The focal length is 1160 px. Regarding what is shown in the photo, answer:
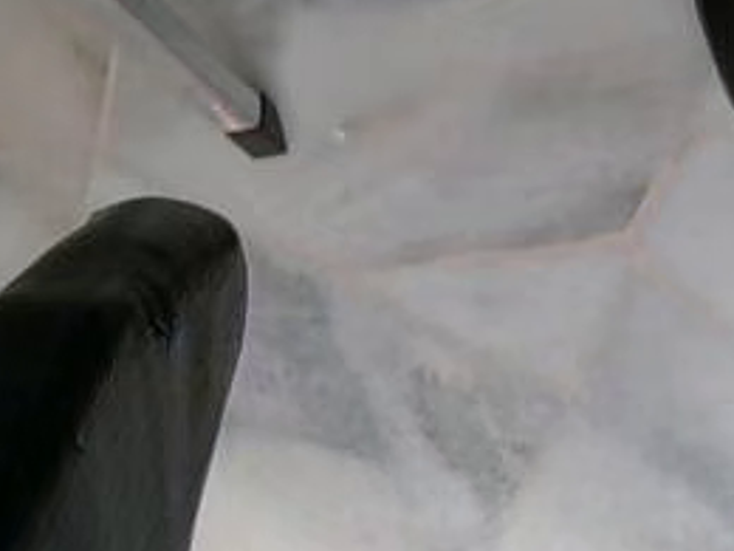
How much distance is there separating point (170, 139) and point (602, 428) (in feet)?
0.960

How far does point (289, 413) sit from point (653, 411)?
0.700 feet

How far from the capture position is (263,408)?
70.4cm

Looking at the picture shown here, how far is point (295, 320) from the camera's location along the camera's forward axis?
26.78 inches

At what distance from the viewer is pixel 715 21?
550 mm

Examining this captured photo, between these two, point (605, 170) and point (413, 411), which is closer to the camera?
point (605, 170)

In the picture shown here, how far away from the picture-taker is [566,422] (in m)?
0.657

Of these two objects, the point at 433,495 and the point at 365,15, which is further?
the point at 433,495

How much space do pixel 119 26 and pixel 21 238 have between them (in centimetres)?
20.8

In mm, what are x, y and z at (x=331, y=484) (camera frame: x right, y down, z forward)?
(-19, 123, 708)

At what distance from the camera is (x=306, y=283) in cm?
67.1

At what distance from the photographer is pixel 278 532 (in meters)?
0.729

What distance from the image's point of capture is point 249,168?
65.8cm

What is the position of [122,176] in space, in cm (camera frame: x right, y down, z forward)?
(-13.7, -5.7, 67.9)

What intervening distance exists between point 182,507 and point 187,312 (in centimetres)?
1.6

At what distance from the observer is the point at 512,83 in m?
0.604

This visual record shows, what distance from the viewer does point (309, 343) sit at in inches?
26.88

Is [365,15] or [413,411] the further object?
[413,411]

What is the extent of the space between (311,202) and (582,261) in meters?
0.155

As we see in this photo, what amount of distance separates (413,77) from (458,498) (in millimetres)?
249

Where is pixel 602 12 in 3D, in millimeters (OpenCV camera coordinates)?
(122, -136, 580)
